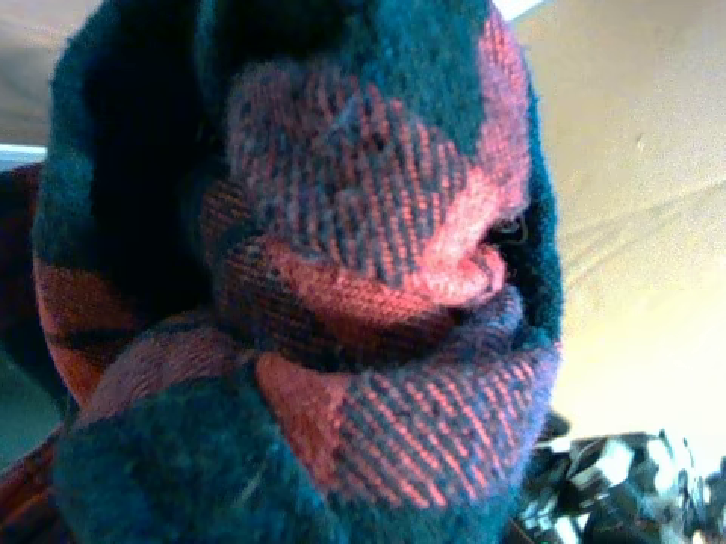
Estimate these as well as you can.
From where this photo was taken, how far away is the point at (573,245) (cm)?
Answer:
Close to 96.0 cm.
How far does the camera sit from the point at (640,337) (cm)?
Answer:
I'd estimate 93.0 cm.
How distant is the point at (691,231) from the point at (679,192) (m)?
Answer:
Around 0.072 m.
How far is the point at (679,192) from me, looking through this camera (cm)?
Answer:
The point at (679,192) sits about 84.5 cm away.
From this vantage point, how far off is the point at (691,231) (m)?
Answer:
Maybe 0.849 m.
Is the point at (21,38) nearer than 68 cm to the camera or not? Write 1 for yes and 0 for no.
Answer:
1
